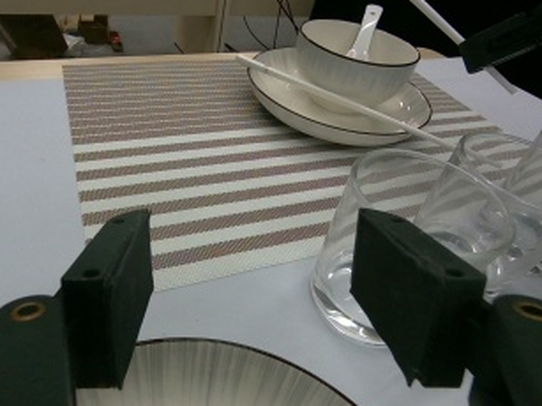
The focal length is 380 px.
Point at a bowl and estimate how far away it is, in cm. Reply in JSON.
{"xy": [366, 80], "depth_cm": 32.8}
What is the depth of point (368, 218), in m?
0.10
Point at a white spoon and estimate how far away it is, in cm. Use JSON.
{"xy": [369, 18], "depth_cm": 39.9}
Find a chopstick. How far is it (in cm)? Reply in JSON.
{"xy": [315, 89], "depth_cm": 34.1}
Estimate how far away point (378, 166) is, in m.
0.20
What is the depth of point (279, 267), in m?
0.24
